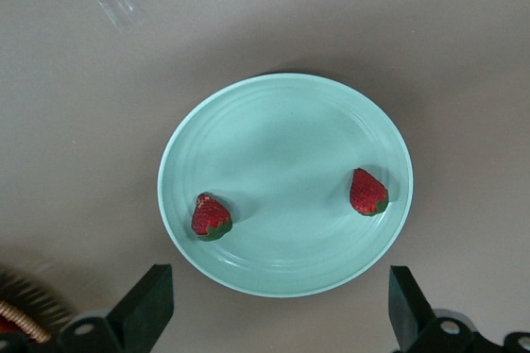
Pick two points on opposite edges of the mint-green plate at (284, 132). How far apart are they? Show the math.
Real size ≈ 19.4 cm
Edges: (157, 185), (412, 185)
Size in pixels = 412 - 157 = 255 px
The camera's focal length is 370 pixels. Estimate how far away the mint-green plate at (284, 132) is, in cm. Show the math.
Depth = focal length × real size / size in pixels = 370 × 19.4 / 255 = 28.1 cm
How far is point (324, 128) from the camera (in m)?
0.29
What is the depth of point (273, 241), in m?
0.32
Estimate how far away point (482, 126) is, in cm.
30.7
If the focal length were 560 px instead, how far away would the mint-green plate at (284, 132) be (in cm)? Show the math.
Depth = focal length × real size / size in pixels = 560 × 19.4 / 255 = 42.6 cm
